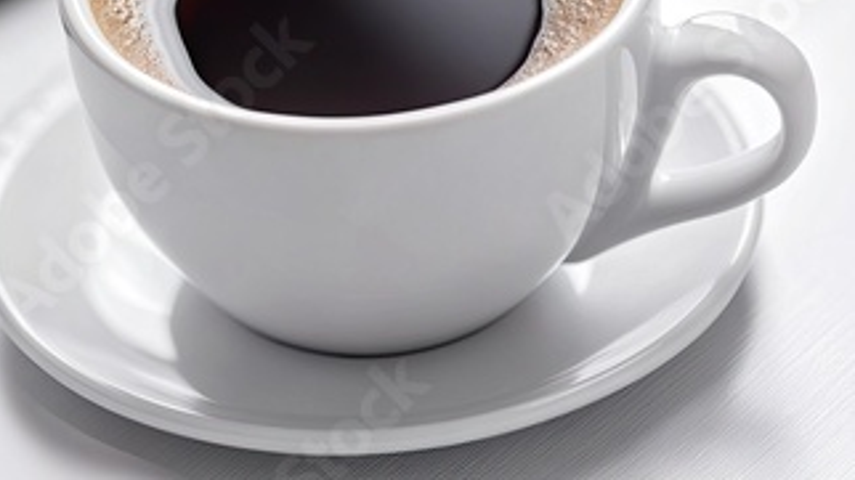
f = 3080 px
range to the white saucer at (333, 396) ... 49.2 centimeters
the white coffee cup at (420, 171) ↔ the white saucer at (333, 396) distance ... 4.5 centimeters
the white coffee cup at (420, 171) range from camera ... 46.8 centimeters
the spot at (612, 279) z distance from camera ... 51.2 centimeters
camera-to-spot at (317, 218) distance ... 47.5 centimeters
